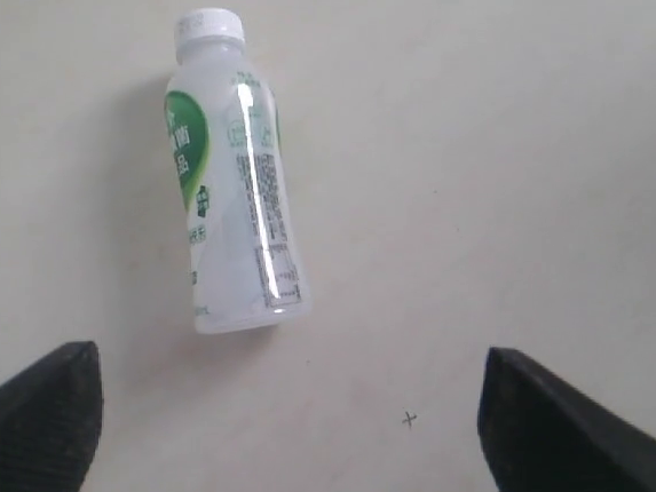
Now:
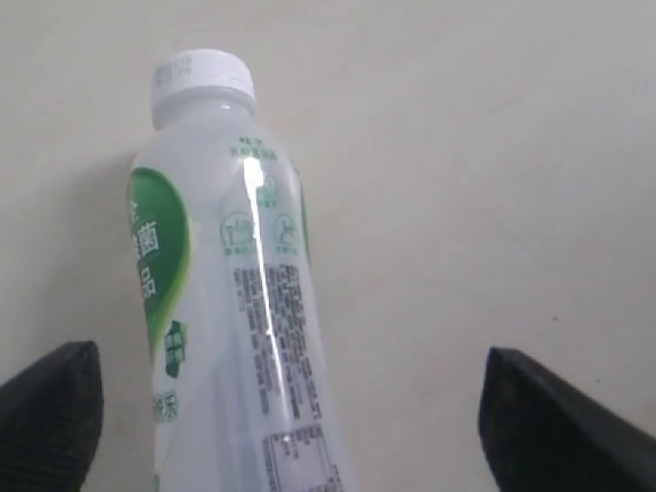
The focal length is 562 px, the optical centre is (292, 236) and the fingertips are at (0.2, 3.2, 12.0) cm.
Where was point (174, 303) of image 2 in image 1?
[201, 176]
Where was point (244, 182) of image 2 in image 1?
[240, 101]
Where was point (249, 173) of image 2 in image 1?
[242, 95]
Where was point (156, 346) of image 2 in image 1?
[190, 201]
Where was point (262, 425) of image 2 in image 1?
[254, 241]
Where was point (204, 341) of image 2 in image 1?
[220, 196]
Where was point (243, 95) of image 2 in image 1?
[236, 40]
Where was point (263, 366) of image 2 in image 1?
[254, 211]
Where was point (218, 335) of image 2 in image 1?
[228, 193]
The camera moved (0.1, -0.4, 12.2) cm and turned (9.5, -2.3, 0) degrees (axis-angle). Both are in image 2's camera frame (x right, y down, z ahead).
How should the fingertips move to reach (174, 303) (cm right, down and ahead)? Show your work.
Match in image 1: (201, 176)
Lens distortion: small
Without the rotation = (201, 176) rotated by (-9.5, 2.3, 0) degrees = (224, 270)
Parallax in x = 224 - 174 = 50 px
Pixels from centre = 224 - 292 = -68 px
Depth = (focal length · move right - pixels from centre · move ahead) / parallax = (562 · 0.1 - (-68) · 12.2) / 50 = (56.2 - (-829.6)) / 50 = 885.8 / 50 = 17.7 cm
Right of the camera = (x - centre x) · depth / focal length = (174 - 292) · 17.7 / 562 = -3.7 cm
Down from the camera = (y - centre y) · depth / focal length = (303 - 236) · 17.7 / 562 = 2.1 cm
From the fingertips = (right, down, depth) - fingertips = (-3.7, 2.1, 17.7) - (0.2, 3.2, 12.0) = (-3.9, -1.1, 5.7) cm
Would closing now pinch that exact spot? no
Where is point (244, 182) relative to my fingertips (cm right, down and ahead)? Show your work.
Match in image 1: (240, 101)
Lens distortion: small, but the shift is too small to rely on once the turn is undone
Estimated depth ≈ 18.2 cm
Right of the camera = (x - centre x) · depth / focal length = (244 - 292) · 18.2 / 562 = -1.6 cm
Down from the camera = (y - centre y) · depth / focal length = (182 - 236) · 18.2 / 562 = -1.7 cm
From the fingertips = (right, down, depth) - fingertips = (-1.6, -1.7, 18.2) - (0.2, 3.2, 12.0) = (-1.8, -4.9, 6.2) cm
Would closing now pinch that exact spot? no
